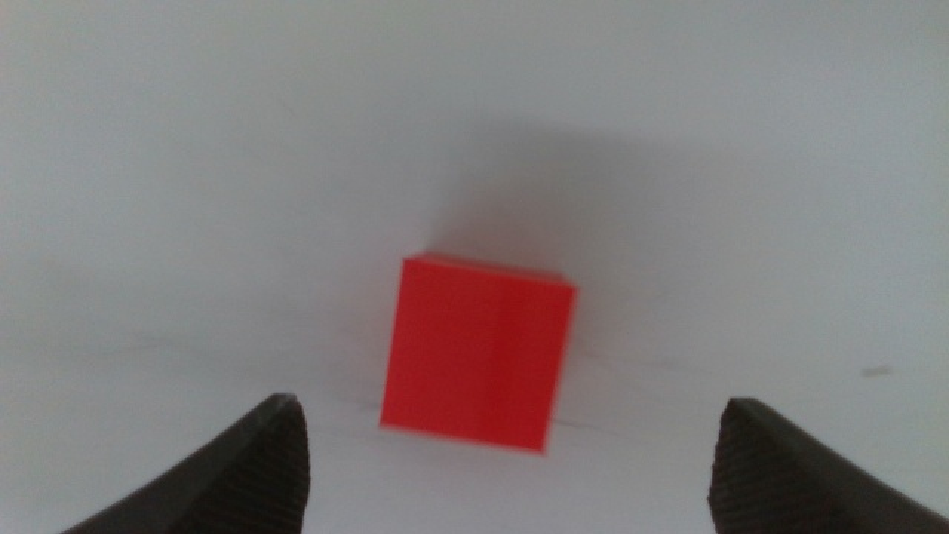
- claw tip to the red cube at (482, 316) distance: 6.2 centimetres.
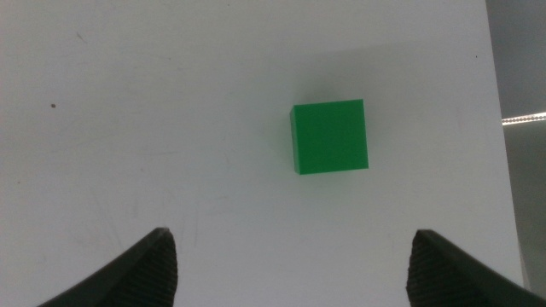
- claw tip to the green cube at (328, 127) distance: 16.0 centimetres.
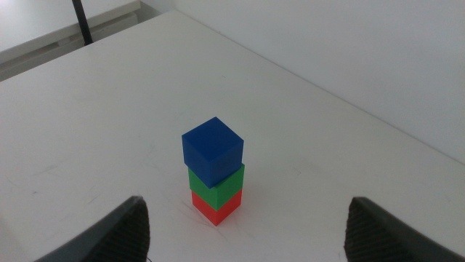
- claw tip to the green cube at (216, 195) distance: 28.5 centimetres.
